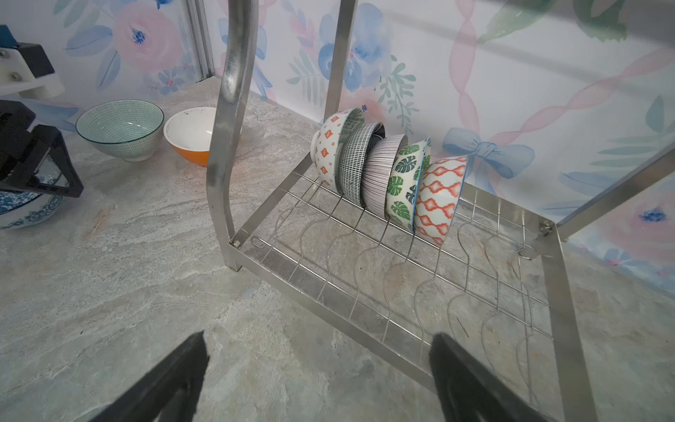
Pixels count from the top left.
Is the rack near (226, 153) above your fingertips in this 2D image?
yes
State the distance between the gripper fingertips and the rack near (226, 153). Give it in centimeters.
about 15.8 centimeters
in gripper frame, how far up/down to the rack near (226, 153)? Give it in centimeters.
3.9 centimeters up
